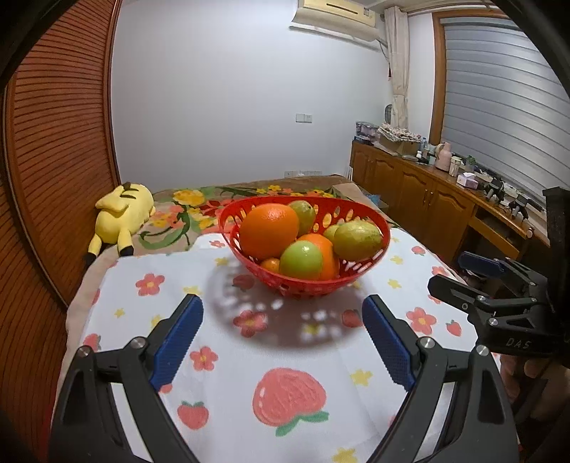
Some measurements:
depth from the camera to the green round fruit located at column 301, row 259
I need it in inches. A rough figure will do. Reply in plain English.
Looking through the camera, the green round fruit located at column 301, row 259 is about 9 inches away.
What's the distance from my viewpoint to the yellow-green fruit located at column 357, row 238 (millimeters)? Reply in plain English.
Relative to the camera, the yellow-green fruit located at column 357, row 238 sits at a depth of 258 millimeters.
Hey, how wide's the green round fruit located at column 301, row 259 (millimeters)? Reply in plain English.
Width-wise, the green round fruit located at column 301, row 259 comes in at 48 millimeters.
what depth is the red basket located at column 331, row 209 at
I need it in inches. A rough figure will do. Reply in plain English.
In this image, the depth of the red basket located at column 331, row 209 is roughly 16 inches.
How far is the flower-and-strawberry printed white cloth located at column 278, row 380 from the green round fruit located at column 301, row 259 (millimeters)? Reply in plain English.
Measured in 3D, the distance from the flower-and-strawberry printed white cloth located at column 278, row 380 to the green round fruit located at column 301, row 259 is 140 millimeters.
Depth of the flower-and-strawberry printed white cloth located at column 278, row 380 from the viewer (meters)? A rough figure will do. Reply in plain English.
From the lens, the flower-and-strawberry printed white cloth located at column 278, row 380 is about 0.21 meters away.
